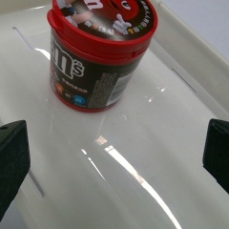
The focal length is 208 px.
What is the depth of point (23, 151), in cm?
8.5
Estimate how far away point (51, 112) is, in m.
0.17
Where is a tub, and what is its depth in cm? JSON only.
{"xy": [101, 53], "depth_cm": 11.6}
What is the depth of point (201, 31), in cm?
28.4
